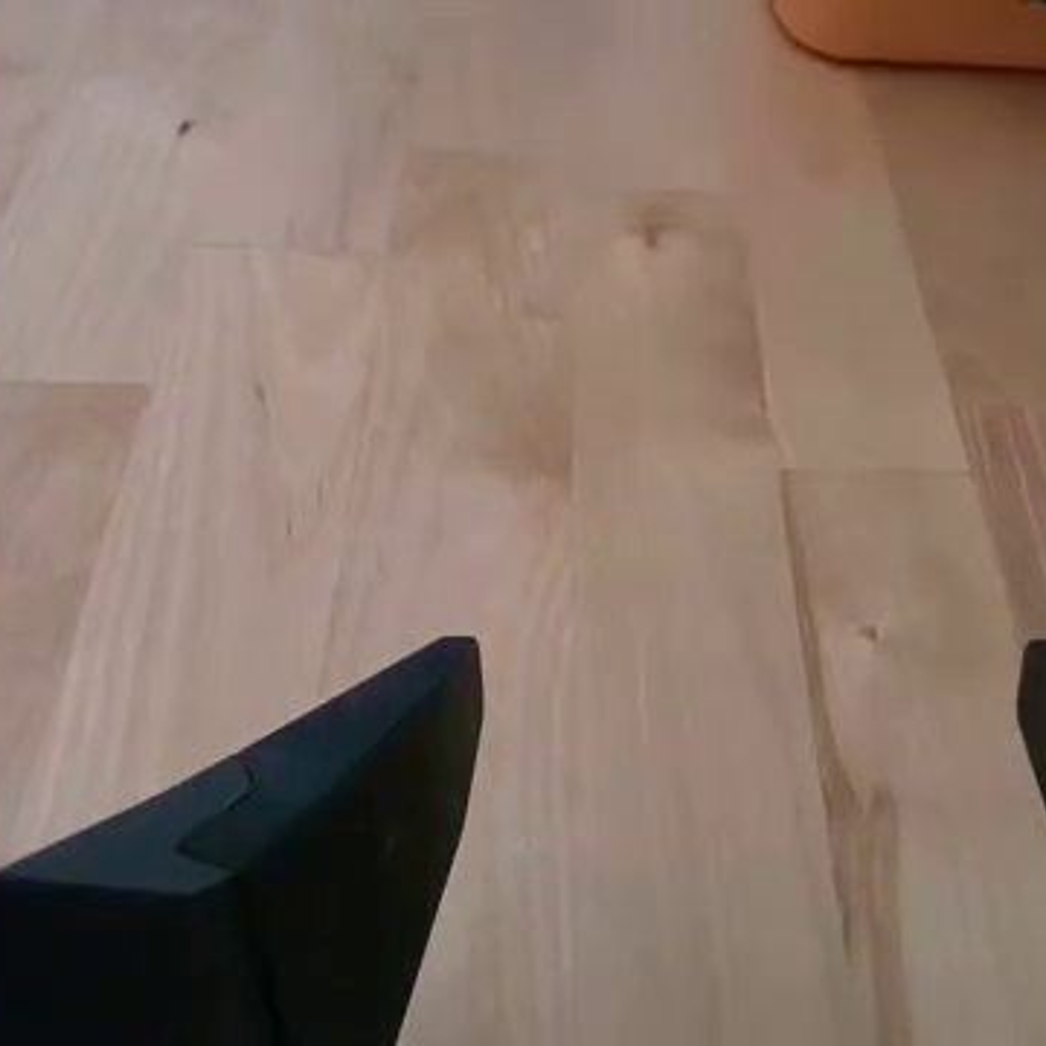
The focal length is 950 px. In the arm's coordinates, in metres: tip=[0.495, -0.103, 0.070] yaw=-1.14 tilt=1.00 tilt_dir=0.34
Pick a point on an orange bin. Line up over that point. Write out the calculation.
Orange bin: pixel (942, 42)
Going straight down, the gripper lands at: (669, 879)
Gap right in the image ≈ 0.088 m
Gap up in the image ≈ 0.264 m
Image right, in the arm's axes = (cos(yaw), sin(yaw)) = (cos(-1.14), sin(-1.14)) = (0.418, -0.909)
Image up, in the arm's axes = (-sin(yaw), cos(yaw)) = (0.909, 0.418)
Move = gap right * image right + gap up * image up = 0.088 * (0.418, -0.909) + 0.264 * (0.909, 0.418) = (0.277, 0.030) m
New position = tip + move = (0.495, -0.103) + (0.277, 0.030) = (0.772, -0.073) m
Length of the move = sqrt(0.277^2 + 0.030^2) = 0.279 m
Lined up before moving (within 0.02 m)? 0.279 >= 0.02, so no
